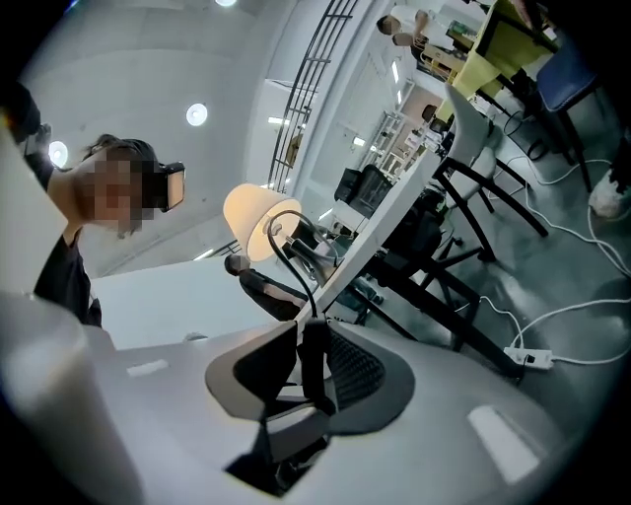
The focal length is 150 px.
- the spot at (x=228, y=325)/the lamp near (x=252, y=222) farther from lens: the spot at (x=228, y=325)
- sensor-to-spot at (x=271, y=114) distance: 3.74 meters
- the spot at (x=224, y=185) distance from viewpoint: 4.55 meters
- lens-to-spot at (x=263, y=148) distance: 4.48 meters
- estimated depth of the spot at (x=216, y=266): 2.20 meters
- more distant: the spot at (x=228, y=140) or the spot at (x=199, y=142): the spot at (x=228, y=140)
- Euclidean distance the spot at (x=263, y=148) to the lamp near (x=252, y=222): 5.65 meters
